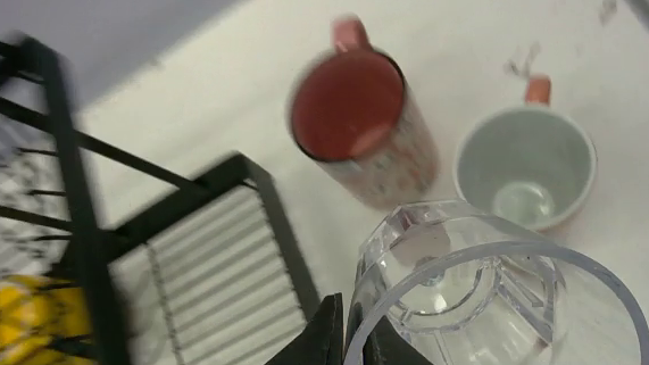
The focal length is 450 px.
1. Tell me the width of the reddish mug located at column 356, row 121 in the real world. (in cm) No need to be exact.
Around 8 cm.
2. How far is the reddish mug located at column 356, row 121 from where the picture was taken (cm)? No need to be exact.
Around 33 cm.
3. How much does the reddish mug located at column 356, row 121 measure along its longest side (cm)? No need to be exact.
Around 14 cm.
